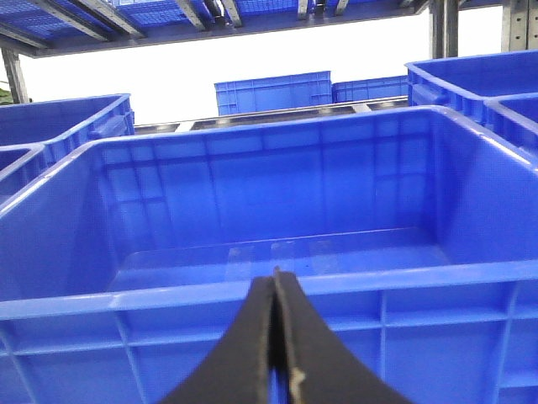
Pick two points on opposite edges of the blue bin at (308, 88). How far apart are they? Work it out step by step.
Physical size ~ 43.3 cm
Edge pixels: (217, 99), (330, 87)
Size in the image = sqrt((330 - 217)**2 + (99 - 87)**2) = 114 px
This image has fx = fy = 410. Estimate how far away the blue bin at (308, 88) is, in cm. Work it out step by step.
Depth = focal length * physical size / size in the image = 410 * 43.3 / 114 = 155.7 cm
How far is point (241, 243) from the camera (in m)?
0.56
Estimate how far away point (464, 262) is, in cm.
44.0
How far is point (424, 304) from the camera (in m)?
0.22
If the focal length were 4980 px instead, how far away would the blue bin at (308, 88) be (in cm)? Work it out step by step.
Depth = focal length * physical size / size in the image = 4980 * 43.3 / 114 = 1891.5 cm
